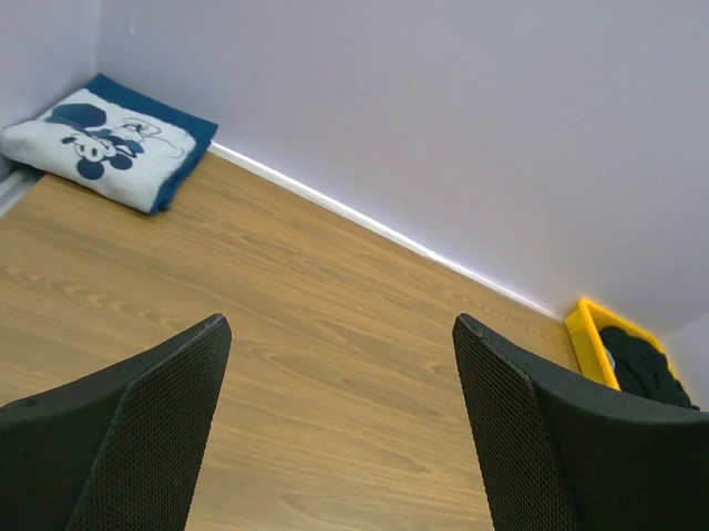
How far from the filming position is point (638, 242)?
777 mm

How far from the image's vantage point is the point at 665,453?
0.157 ft

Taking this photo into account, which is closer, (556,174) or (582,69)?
(582,69)

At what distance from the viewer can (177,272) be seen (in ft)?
1.675

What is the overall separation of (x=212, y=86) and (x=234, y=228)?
218 millimetres

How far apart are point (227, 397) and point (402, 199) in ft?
1.458

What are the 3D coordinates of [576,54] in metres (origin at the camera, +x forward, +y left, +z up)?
(0.559, -0.285, 0.282)

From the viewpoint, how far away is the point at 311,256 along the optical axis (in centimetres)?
64.4

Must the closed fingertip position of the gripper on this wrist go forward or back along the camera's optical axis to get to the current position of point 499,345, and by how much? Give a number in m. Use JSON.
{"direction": "back", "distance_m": 0.038}

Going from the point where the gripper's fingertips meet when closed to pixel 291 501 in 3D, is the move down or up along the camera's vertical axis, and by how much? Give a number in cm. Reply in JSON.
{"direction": "down", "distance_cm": 20.6}

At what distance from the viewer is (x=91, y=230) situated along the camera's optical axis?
486mm

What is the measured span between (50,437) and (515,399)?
3.36 inches

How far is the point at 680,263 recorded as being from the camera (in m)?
0.804

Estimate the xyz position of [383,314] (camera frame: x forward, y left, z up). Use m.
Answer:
(0.647, -0.039, -0.065)

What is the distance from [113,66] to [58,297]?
0.379m

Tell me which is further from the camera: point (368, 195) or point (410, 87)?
point (368, 195)

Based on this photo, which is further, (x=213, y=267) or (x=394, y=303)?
(x=394, y=303)

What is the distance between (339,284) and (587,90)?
43.9 cm

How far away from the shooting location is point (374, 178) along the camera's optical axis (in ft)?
2.364

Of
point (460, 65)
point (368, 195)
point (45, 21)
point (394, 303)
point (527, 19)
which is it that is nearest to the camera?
point (45, 21)

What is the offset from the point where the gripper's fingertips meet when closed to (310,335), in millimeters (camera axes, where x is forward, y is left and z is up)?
(404, 53, -64)

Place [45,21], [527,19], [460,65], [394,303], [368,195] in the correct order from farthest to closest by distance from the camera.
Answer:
[368,195]
[394,303]
[460,65]
[527,19]
[45,21]

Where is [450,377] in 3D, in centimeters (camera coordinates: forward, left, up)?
(63.6, -13.6, -15.7)

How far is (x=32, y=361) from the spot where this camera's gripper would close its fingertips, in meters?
0.371

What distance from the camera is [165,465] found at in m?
0.101

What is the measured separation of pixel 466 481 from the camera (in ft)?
1.767

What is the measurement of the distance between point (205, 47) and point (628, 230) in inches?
29.37
